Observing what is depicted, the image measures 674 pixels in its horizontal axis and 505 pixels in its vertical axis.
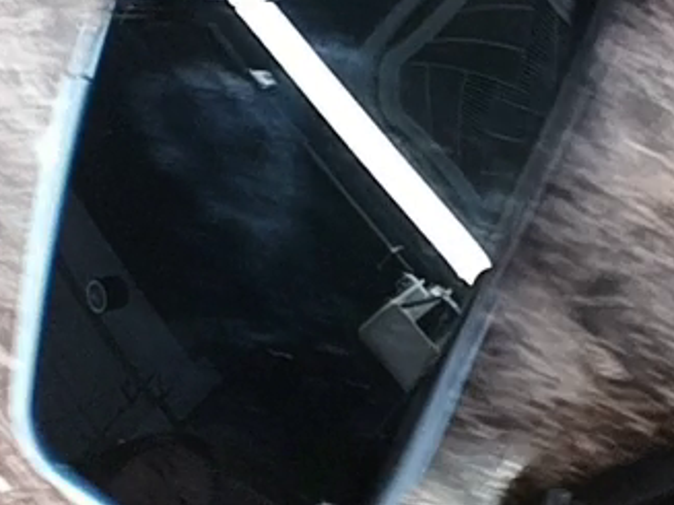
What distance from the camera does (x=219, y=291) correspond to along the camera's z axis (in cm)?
12.4

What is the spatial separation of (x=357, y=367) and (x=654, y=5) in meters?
0.075

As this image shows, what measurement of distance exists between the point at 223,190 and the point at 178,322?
0.027m

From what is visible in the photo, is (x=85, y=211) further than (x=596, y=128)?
Yes

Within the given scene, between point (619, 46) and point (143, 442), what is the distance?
0.115m

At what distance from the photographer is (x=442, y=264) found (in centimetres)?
11.0

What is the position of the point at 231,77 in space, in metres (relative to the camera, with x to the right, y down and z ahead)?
(-0.018, -0.028, 0.113)

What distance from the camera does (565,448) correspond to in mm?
112

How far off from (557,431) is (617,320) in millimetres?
22

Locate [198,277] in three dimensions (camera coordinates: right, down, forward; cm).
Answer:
(-2.4, 0.5, 12.4)

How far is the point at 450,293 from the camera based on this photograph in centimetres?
11.1

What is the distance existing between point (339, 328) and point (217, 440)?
0.035 meters

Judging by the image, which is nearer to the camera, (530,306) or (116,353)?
(530,306)

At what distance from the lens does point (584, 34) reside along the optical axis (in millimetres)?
95

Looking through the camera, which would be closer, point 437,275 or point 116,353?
point 437,275

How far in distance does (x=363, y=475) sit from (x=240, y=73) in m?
0.073

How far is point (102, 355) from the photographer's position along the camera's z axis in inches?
5.38

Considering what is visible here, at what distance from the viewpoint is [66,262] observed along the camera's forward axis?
0.134 metres

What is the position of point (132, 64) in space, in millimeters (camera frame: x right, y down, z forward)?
(-37, -32, 119)

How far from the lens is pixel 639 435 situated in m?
0.108

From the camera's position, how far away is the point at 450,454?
119 millimetres
